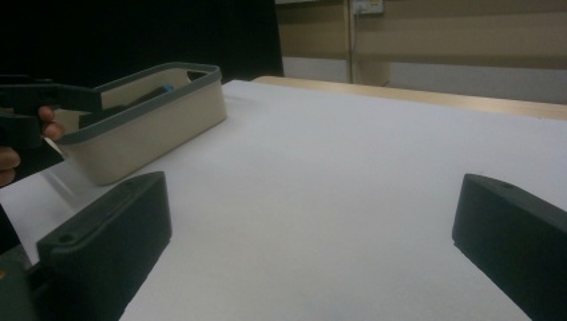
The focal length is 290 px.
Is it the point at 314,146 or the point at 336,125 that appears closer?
the point at 314,146

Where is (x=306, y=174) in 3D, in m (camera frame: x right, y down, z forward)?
(0.030, 0.016, 0.356)

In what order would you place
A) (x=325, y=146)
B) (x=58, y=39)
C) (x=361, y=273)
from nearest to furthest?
(x=361, y=273)
(x=325, y=146)
(x=58, y=39)

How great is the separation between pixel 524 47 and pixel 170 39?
1481 mm

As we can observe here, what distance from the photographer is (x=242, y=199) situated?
0.334 meters

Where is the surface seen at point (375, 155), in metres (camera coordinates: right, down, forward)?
(0.117, -0.007, 0.366)

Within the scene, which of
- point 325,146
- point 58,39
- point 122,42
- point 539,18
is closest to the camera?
point 325,146

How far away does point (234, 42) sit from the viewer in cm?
116.3

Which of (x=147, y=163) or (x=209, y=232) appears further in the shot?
(x=147, y=163)

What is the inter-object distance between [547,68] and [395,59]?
0.669m

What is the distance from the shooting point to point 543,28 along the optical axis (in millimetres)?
1201

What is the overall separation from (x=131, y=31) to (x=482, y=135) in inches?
37.95

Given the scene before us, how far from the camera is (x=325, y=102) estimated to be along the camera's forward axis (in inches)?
20.78

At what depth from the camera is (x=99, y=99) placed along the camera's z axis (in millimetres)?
297

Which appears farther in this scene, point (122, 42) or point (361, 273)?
point (122, 42)

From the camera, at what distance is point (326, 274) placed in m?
0.238

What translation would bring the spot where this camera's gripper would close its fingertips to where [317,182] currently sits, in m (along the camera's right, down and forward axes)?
(0.032, 0.016, 0.227)

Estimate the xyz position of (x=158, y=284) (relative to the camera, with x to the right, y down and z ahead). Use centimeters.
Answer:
(-10.9, 10.8, 25.5)

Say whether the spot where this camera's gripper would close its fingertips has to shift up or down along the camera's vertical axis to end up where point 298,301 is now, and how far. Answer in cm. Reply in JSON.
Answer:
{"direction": "down", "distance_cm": 10.0}

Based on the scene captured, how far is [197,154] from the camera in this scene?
438mm

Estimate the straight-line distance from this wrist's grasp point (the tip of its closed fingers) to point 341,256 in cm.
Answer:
16.3

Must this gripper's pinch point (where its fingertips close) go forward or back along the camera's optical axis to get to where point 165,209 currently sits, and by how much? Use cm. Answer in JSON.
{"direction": "back", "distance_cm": 2.9}

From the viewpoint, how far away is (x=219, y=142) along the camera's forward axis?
46.0 cm

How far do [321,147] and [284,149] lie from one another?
0.053 metres

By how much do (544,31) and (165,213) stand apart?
1682 mm

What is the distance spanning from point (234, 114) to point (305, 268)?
1.196 ft

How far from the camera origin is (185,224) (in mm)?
314
